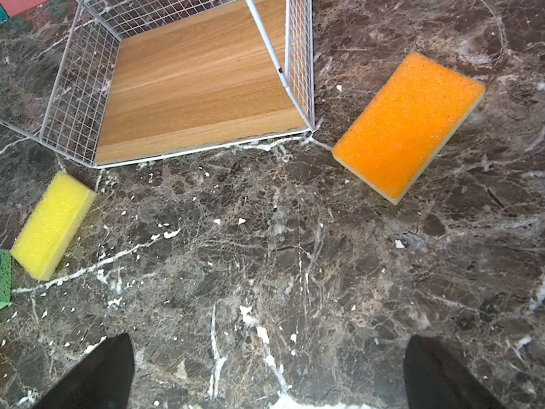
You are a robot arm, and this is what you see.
Q: From the camera's view, which way should the yellow sponge seen at column 47, row 234 be slid if it is meant to get closer to the orange rectangular foam sponge seen at column 425, row 100 sideways: left or right?
A: right
Q: Counting items across the picture from one side, which side, left or right, should you count from for the orange rectangular foam sponge seen at column 425, row 100 to be counted after the yellow sponge seen at column 47, row 234?
A: left
Q: If pixels are streamed from the bottom row upward, does the orange rectangular foam sponge seen at column 425, row 100 arrive after the yellow sponge seen at column 47, row 234?
A: yes
